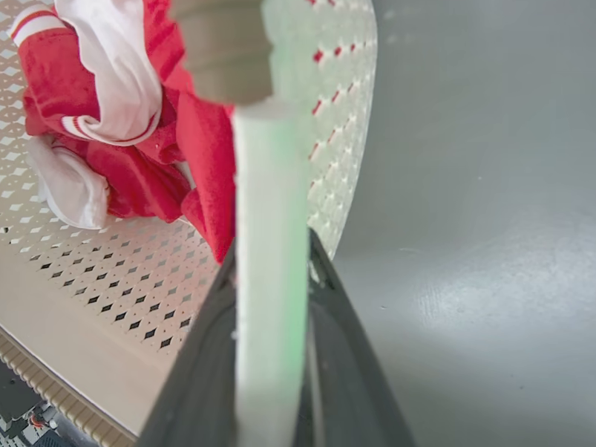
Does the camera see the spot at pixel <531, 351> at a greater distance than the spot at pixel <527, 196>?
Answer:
yes
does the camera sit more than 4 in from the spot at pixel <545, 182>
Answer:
yes
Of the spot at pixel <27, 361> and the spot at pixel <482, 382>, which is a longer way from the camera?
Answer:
the spot at pixel <482, 382>
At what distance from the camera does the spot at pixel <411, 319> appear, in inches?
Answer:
9.7 in
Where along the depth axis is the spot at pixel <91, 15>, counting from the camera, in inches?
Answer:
8.1 in
